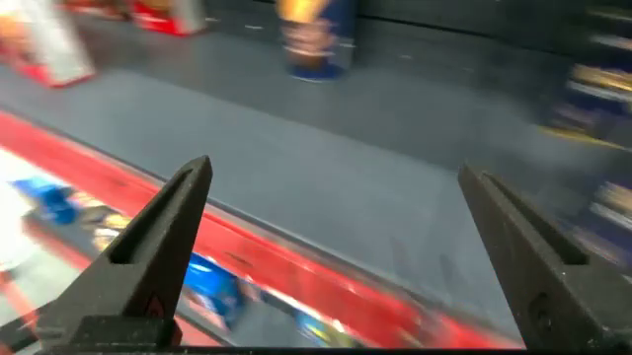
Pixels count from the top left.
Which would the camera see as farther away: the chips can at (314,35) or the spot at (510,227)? the chips can at (314,35)
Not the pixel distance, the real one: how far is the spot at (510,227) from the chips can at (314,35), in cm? 34.0 cm
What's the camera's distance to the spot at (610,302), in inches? 2.7 in
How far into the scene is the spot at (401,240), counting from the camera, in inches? 10.0 in
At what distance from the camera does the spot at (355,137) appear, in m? 0.345 m
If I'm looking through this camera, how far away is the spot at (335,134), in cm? 34.9 cm
